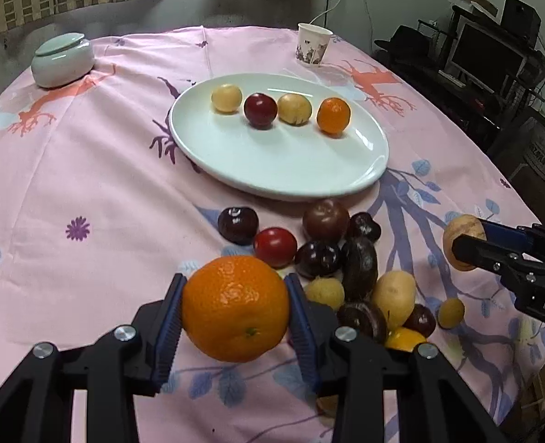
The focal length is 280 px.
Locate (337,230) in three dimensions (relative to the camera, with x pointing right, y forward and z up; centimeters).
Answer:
(5.2, 22.2, -0.7)

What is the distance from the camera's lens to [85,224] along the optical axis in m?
0.21

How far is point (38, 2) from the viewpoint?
1.813ft

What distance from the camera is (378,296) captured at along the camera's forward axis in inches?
7.31

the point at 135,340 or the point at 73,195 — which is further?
the point at 73,195

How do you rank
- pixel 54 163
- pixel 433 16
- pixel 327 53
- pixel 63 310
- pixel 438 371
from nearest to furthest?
pixel 438 371, pixel 63 310, pixel 54 163, pixel 327 53, pixel 433 16

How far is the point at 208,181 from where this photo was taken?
10.48 inches

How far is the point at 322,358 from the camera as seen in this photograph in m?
0.08

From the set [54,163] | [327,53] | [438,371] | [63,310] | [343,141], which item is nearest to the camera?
[438,371]

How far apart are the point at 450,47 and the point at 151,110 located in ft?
5.47

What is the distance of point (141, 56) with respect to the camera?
18.21 inches

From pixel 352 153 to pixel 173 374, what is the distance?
294 mm

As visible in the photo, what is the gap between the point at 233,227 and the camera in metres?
0.22

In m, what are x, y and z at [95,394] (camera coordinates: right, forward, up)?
(-0.040, 0.048, -0.042)

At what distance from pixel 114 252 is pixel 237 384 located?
0.14m

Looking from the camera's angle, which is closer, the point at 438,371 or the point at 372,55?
the point at 438,371

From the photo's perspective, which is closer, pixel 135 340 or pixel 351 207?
pixel 135 340

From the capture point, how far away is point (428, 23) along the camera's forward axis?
3.623 feet

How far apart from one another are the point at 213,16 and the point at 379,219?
113.7 cm

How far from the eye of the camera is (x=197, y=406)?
145mm

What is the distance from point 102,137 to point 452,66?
1738 millimetres

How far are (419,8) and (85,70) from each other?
1.59m

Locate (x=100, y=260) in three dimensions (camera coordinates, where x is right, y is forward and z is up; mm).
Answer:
(-137, 197, -33)
